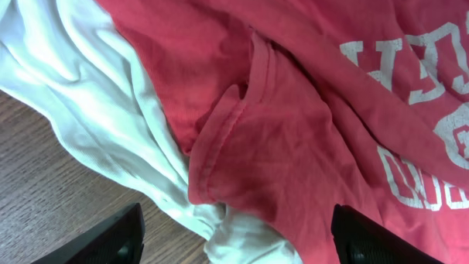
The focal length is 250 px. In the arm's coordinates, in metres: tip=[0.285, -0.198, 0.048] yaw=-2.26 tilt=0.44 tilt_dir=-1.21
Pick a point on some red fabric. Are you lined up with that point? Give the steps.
Red fabric: at (305, 132)
Spot straight below the gripper: (228, 188)
Offset right in the picture ~ 0.050 m
Offset up in the picture ~ 0.027 m
Picture right, in the arm's axes = (cos(yaw), sin(yaw)) = (cos(-2.26), sin(-2.26)) = (-0.636, -0.772)
Picture up, in the arm's axes = (-sin(yaw), cos(yaw)) = (0.772, -0.636)
Move = offset right * picture right + offset up * picture up = 0.050 * (-0.636, -0.772) + 0.027 * (0.772, -0.636) = (-0.011, -0.056) m
Target = tip + move = (0.285, -0.198) + (-0.011, -0.056) = (0.274, -0.254) m
Length of the move = sqrt((-0.011)**2 + (-0.056)**2) = 0.057 m
Lined up (within 0.02 m)? 0.057 >= 0.02, so no
